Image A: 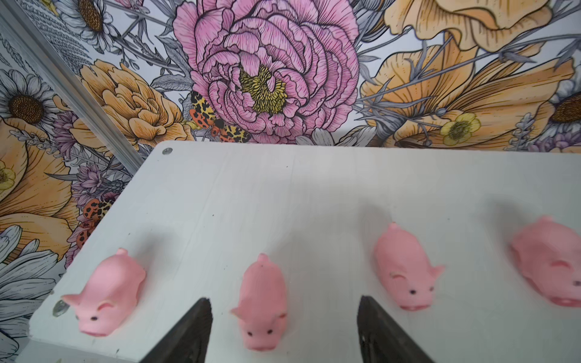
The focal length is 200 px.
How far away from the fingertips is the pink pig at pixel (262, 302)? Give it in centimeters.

3.0

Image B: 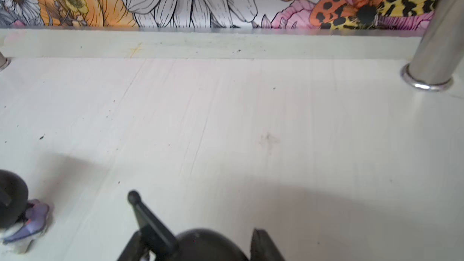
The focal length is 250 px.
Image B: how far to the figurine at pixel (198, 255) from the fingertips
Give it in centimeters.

1.4

